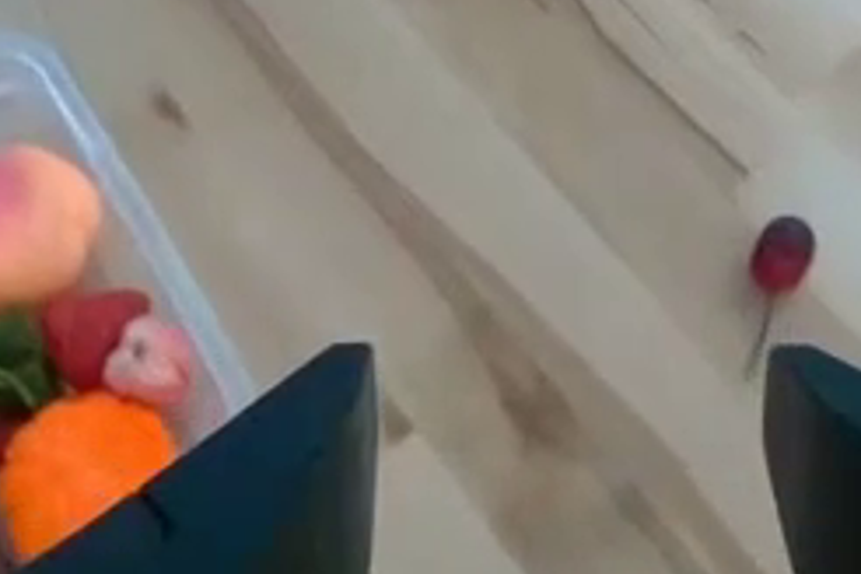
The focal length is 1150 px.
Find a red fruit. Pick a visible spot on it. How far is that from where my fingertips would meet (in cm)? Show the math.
Where the fingertips would meet: pixel (604, 395), depth ~ 10.9 cm
Red fruit: pixel (82, 320), depth ~ 34.9 cm
Forward = object depth - fingertip depth = 34.9 - 10.9 = 24.0 cm
Right of the fingertips ~ -13.6 cm
Down from the fingertips ~ 1.8 cm
Total distance = sqrt(forward**2 + right**2 + down**2) = sqrt(24.0**2 + (-13.6)**2 + 1.8**2) = 27.6 cm
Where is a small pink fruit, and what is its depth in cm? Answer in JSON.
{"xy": [12, 236], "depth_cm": 35.0}
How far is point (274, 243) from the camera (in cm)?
39.3
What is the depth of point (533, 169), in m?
0.402
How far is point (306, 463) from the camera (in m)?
0.079
